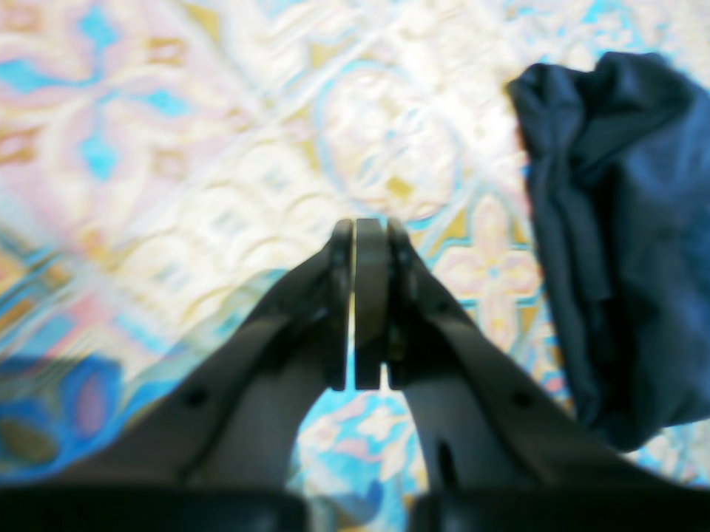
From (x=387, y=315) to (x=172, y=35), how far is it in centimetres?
14.1

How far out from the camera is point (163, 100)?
151 millimetres

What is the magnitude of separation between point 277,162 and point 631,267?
0.218 meters

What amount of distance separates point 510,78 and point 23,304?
27.4cm

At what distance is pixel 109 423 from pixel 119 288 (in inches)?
1.67

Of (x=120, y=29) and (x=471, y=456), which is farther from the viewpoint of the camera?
(x=120, y=29)

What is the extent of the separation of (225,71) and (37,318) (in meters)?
0.112

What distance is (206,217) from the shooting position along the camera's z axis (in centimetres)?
15.2

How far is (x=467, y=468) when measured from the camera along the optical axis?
2.68 inches

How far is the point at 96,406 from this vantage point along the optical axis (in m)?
0.127

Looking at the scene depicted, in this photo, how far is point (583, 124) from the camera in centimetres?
27.3

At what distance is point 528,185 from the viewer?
0.246 metres

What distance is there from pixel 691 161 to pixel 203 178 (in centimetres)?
30.0

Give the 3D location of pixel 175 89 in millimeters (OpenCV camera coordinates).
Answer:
(-67, -67, 154)

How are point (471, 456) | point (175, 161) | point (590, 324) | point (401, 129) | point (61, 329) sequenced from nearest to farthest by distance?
1. point (471, 456)
2. point (61, 329)
3. point (175, 161)
4. point (401, 129)
5. point (590, 324)

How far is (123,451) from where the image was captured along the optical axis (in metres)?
0.055

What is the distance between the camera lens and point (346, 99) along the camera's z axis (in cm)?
19.1

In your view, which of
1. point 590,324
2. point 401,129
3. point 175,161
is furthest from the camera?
point 590,324

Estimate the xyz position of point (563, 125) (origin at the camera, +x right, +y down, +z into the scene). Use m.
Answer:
(0.139, -0.094, 0.262)

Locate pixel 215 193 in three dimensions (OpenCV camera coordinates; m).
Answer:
(-0.053, -0.027, 0.155)

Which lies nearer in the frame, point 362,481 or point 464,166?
point 362,481

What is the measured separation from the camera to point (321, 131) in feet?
0.595

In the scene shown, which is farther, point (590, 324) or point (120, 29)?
point (590, 324)
